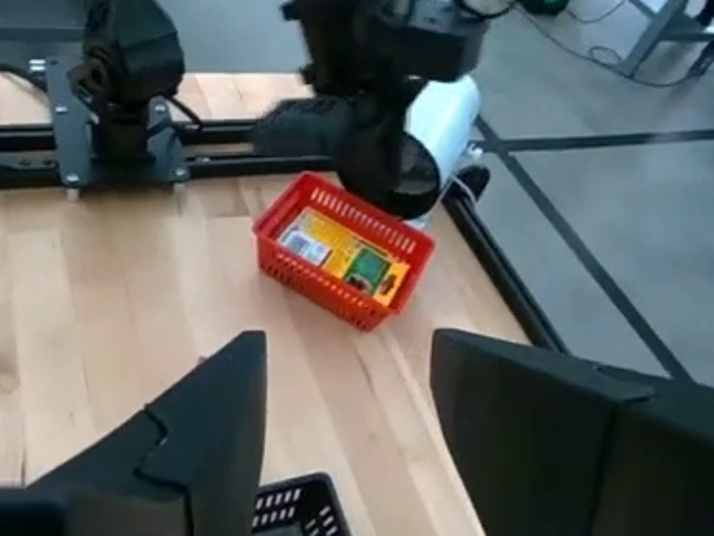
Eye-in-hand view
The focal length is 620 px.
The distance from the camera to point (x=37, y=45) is 1.8 m.
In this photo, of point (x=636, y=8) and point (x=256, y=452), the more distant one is point (x=636, y=8).
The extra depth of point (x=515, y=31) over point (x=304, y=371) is 2.7 m.
